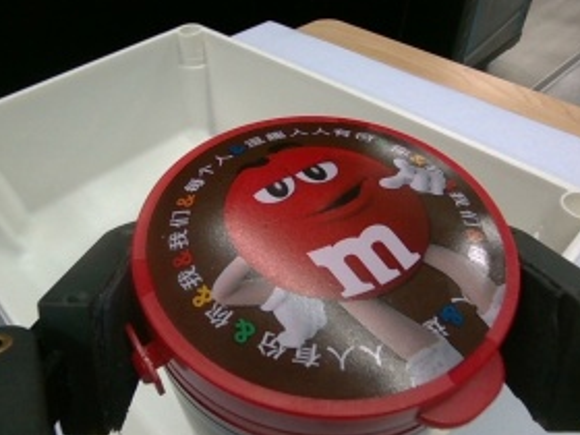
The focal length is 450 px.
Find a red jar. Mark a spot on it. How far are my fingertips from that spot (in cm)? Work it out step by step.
Where the fingertips would meet: pixel (320, 259), depth: about 11.2 cm
Red jar: pixel (326, 270), depth: about 7.7 cm
Forward = object depth - fingertip depth = 7.7 - 11.2 = -3.5 cm
Right of the fingertips: about -0.2 cm
Down from the fingertips: about 0.0 cm
Distance = sqrt(forward^2 + right^2 + down^2) = sqrt((-3.5)^2 + (-0.2)^2 + 0.0^2) = 3.5 cm
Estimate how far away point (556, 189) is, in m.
0.199
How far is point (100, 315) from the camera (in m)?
0.069
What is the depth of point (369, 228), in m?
0.083
